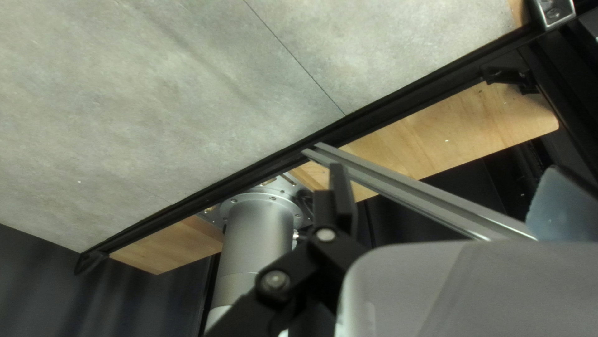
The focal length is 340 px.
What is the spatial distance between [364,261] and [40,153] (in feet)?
1.536

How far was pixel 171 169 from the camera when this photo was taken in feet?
1.389

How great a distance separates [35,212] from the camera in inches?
20.54

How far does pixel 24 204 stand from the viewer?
1.651 ft

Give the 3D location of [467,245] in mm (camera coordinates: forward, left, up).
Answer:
(82, -42, -18)

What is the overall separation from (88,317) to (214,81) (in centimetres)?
61.5

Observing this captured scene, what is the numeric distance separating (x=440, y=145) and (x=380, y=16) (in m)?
0.174

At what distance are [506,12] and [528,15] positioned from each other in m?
0.017

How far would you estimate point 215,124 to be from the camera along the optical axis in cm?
36.0

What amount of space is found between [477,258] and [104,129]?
0.396 meters

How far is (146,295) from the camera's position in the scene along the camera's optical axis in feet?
2.570

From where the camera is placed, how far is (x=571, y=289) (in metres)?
0.069

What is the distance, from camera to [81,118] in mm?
361

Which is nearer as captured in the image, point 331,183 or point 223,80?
point 331,183

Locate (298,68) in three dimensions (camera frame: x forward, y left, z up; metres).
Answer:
(0.300, -0.002, 0.092)

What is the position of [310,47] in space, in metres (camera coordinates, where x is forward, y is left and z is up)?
(0.284, -0.012, 0.105)

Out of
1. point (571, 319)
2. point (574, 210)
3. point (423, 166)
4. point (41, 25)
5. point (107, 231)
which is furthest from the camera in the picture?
point (107, 231)

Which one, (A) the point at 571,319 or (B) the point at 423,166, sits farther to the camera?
(B) the point at 423,166

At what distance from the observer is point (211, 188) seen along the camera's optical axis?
44.4 cm

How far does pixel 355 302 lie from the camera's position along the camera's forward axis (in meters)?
0.072

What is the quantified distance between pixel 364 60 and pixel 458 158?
17.9 centimetres

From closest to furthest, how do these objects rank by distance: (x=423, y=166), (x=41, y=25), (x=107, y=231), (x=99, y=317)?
(x=41, y=25)
(x=423, y=166)
(x=107, y=231)
(x=99, y=317)

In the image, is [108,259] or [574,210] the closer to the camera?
[574,210]
